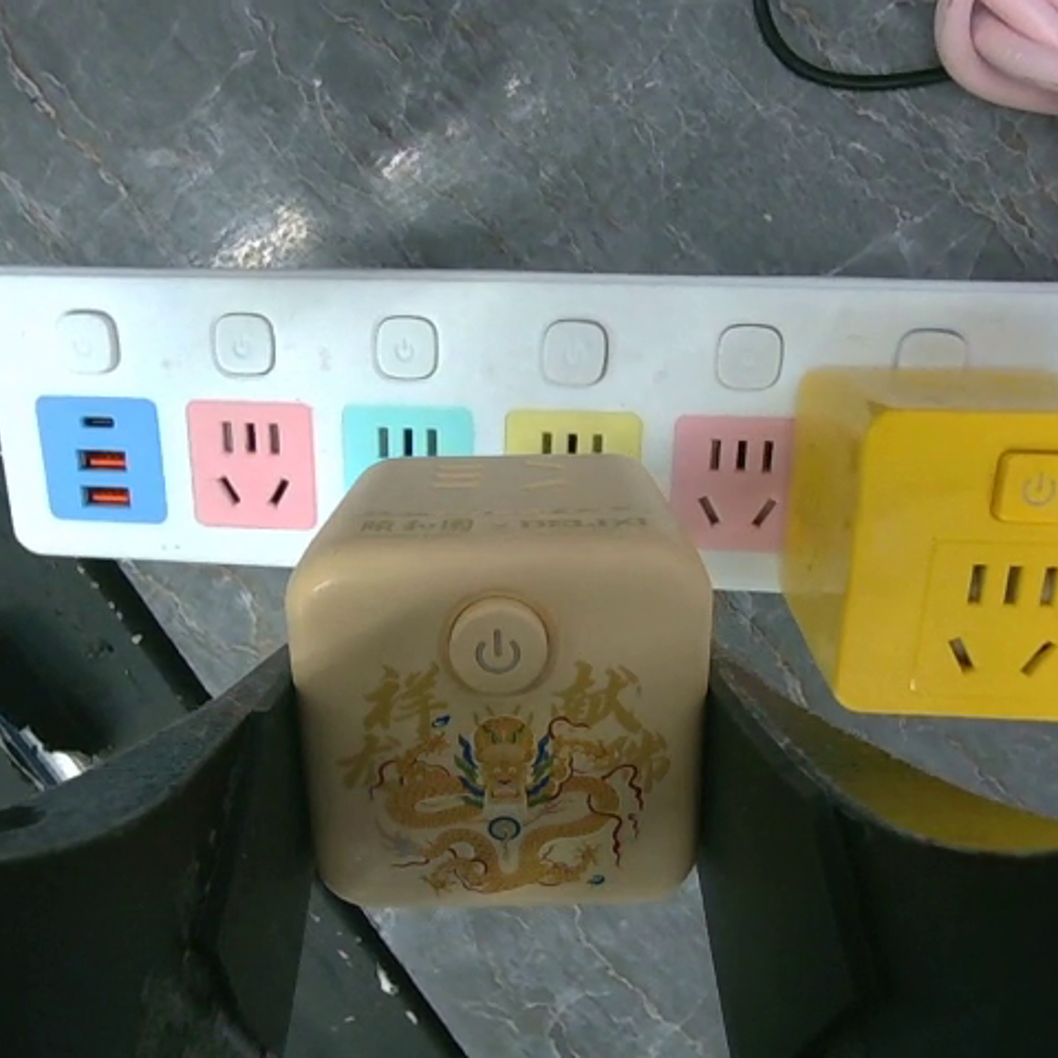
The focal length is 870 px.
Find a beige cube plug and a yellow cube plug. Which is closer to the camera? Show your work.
Beige cube plug: at (501, 618), depth ~ 10.9 cm
Yellow cube plug: at (995, 523), depth ~ 15.1 cm
Compare the depths: 10.9 < 15.1
Closer: beige cube plug
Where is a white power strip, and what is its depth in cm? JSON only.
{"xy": [192, 417], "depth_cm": 22.4}
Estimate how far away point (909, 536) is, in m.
0.15
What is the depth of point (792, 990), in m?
0.09
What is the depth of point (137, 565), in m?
0.27
